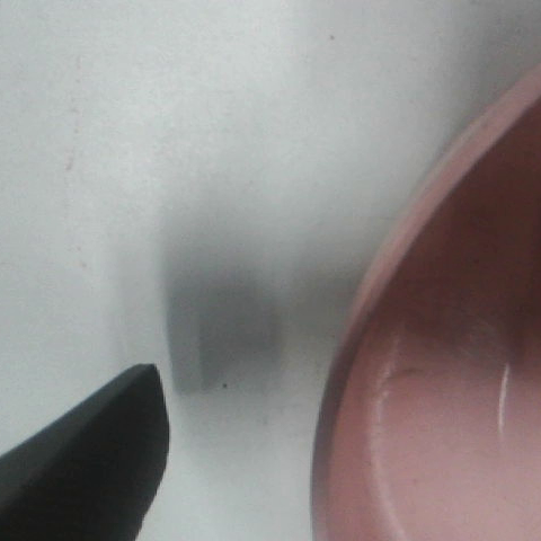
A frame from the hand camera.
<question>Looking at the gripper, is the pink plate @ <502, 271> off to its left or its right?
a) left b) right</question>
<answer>b) right</answer>
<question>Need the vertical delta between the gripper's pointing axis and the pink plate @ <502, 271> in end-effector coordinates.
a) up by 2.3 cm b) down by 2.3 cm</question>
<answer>a) up by 2.3 cm</answer>
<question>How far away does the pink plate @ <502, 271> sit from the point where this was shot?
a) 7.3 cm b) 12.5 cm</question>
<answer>b) 12.5 cm</answer>
